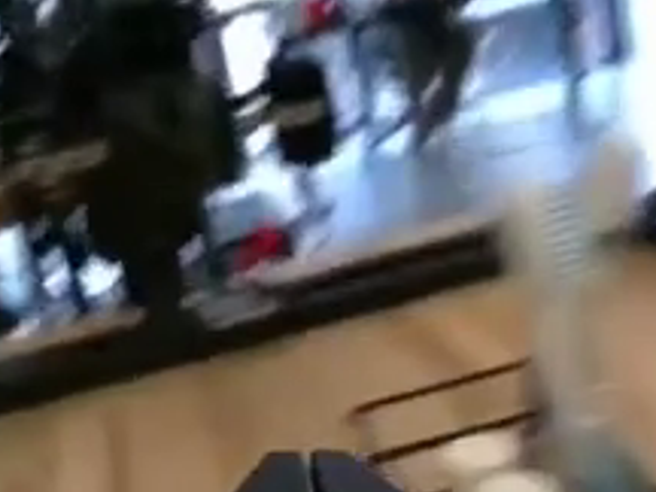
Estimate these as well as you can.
Which is at less depth: the surface at (110,347) or the surface at (411,47)?
The surface at (110,347)
Measure the surface at (520,62) to the surface at (411,47), straight line. (in metres)
Roughly 0.538 m
Camera-to-surface at (417,323) range in metres?
Roughly 0.707 m
Tell me if the surface at (171,119) is nearer to the camera than 0.84 m.
Yes
I'm wondering how far the surface at (417,323) is from the surface at (171,119). (in metres)
Roughly 0.273 m
i need the depth for the surface at (520,62)
(in metres)
Roughly 4.623 m
